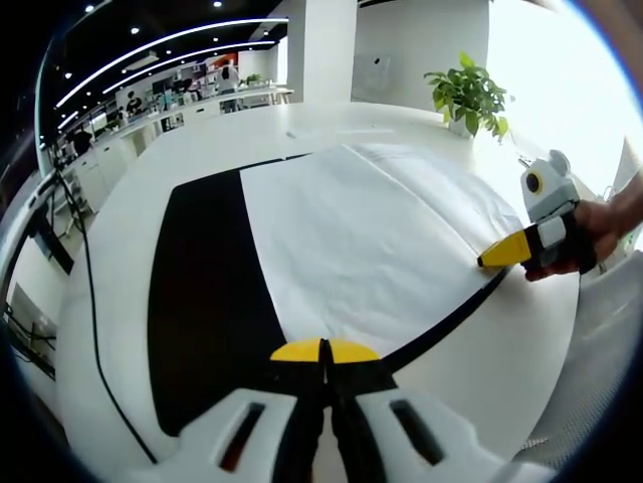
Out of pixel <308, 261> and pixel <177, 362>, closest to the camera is pixel <177, 362>.
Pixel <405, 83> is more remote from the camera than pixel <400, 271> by 197 cm.
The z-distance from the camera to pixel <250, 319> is 13 cm.
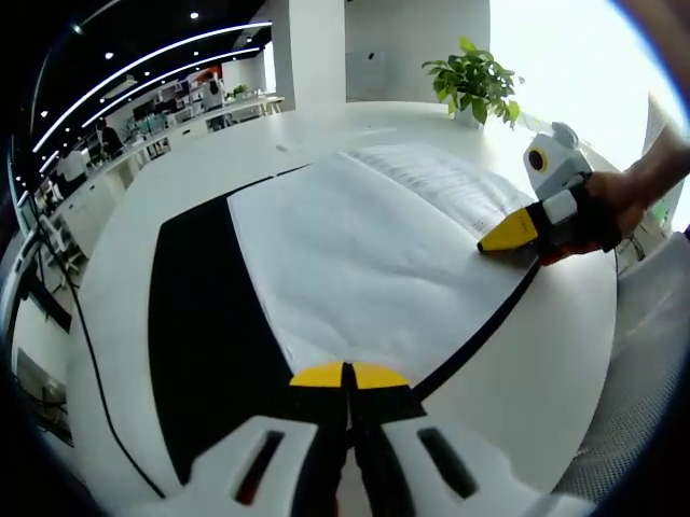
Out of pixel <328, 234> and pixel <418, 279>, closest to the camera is pixel <418, 279>.
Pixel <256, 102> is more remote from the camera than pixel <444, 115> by 105 cm.
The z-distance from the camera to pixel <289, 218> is 22 cm.
